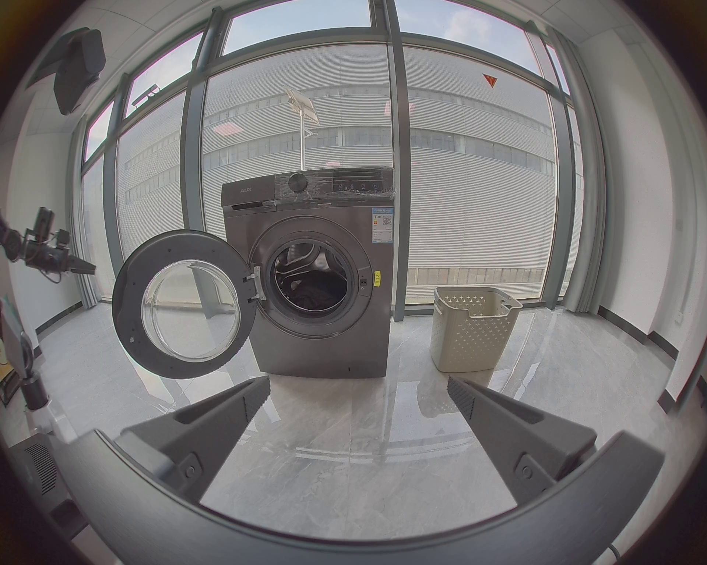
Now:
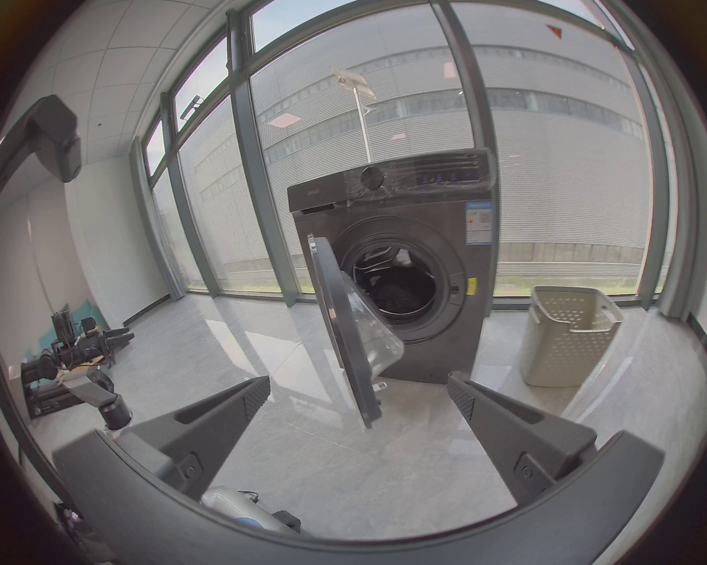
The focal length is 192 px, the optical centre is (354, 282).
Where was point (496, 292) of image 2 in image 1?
[408, 301]
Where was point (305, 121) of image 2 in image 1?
[248, 133]
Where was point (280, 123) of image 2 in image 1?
[223, 131]
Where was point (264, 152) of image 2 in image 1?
[202, 157]
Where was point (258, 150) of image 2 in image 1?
[198, 154]
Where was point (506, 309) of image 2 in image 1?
[417, 315]
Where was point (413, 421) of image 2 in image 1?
[337, 414]
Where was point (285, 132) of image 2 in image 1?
[225, 141]
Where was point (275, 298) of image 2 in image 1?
[193, 308]
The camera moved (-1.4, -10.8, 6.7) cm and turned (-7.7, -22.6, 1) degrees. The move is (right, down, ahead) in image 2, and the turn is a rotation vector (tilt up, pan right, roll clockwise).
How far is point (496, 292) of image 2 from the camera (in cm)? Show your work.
In image 1: (408, 301)
Lens distortion: too large to triangulate
Depth by eye ≈ 103.9 cm
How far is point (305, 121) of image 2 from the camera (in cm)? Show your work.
In image 1: (248, 133)
Lens distortion: too large to triangulate
Depth by eye ≈ 100.5 cm
